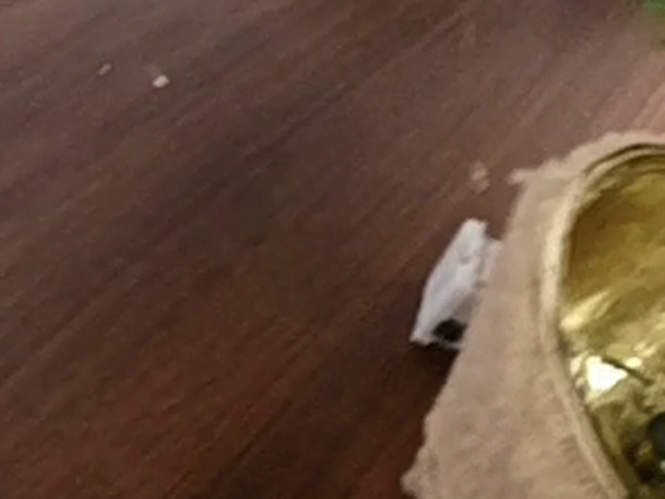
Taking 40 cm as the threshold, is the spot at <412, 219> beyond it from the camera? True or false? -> False
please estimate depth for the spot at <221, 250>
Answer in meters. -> It's 0.179 m away.
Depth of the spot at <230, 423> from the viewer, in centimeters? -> Its depth is about 15.4 cm.
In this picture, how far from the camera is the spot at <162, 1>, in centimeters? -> The depth is 22.8 cm.
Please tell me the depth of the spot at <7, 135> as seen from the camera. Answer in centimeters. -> Looks like 18.3 cm.
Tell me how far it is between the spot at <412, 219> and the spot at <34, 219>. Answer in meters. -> Straight line: 0.097 m.
